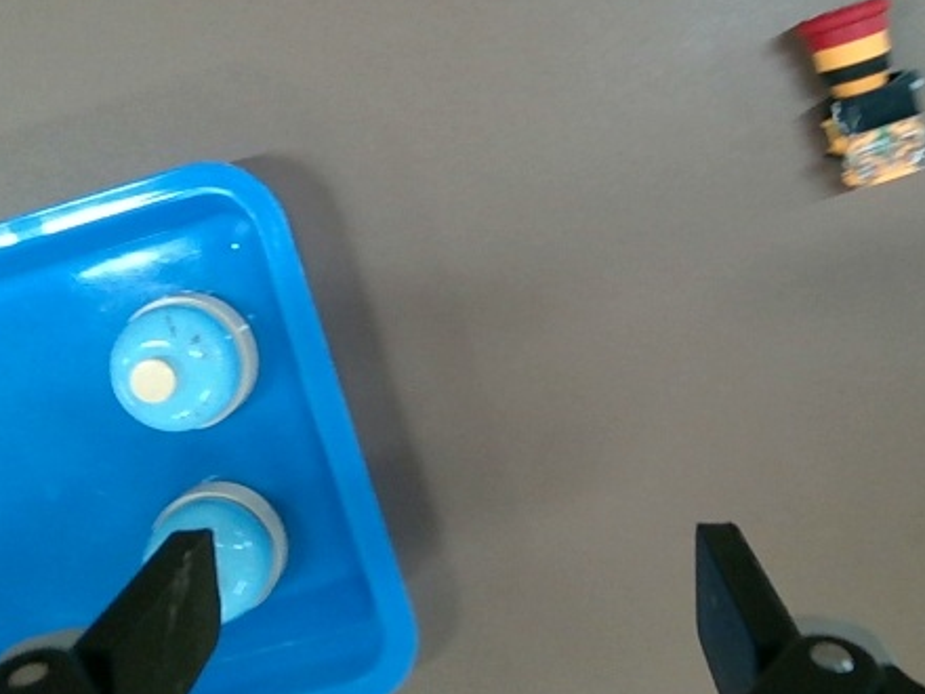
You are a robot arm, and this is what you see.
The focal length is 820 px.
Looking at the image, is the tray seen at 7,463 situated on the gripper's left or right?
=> Left.
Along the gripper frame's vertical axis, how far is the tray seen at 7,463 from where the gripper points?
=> 78 millimeters down.
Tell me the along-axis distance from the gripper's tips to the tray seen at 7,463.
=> 237 millimeters.
